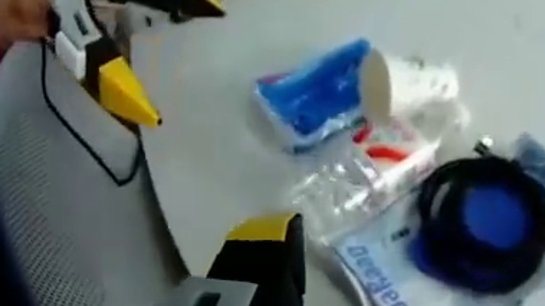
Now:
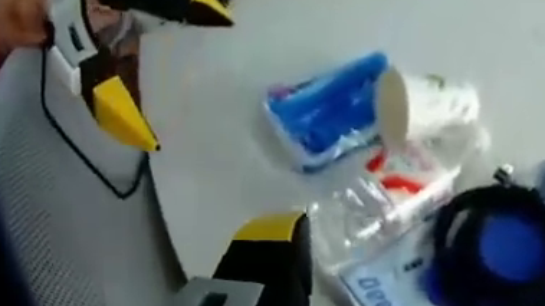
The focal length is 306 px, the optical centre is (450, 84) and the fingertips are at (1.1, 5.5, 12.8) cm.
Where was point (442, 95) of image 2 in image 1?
[422, 74]
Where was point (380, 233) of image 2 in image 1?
[367, 203]
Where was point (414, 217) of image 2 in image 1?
[400, 187]
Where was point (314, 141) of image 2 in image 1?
[303, 124]
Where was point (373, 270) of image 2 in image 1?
[362, 240]
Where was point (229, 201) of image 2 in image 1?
[225, 187]
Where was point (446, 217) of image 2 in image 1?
[430, 190]
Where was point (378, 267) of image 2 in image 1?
[367, 237]
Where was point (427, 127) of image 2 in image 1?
[409, 104]
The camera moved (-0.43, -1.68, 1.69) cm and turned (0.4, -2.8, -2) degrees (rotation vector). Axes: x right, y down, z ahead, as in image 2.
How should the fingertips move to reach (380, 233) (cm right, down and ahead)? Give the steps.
Match in image 1: (367, 203)
Lens distortion: too large to triangulate
Depth by eye ≈ 17.9 cm
Right of the camera ≈ -4.6 cm
Down from the camera ≈ 9.7 cm
From the fingertips = (right, down, depth) − fingertips = (-4.6, 9.7, 17.9) − (1.1, 5.5, 12.8) = (-5.7, 4.2, 5.1) cm
Between the fingers? no
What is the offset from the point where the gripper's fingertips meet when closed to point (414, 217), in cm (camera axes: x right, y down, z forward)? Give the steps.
Match in image 1: (400, 187)
Lens distortion: too large to triangulate
Depth by eye ≈ 19.7 cm
Right of the camera ≈ -2.5 cm
Down from the camera ≈ 9.3 cm
From the fingertips = (right, down, depth) − fingertips = (-2.5, 9.3, 19.7) − (1.1, 5.5, 12.8) = (-3.6, 3.8, 6.9) cm
Between the fingers? no
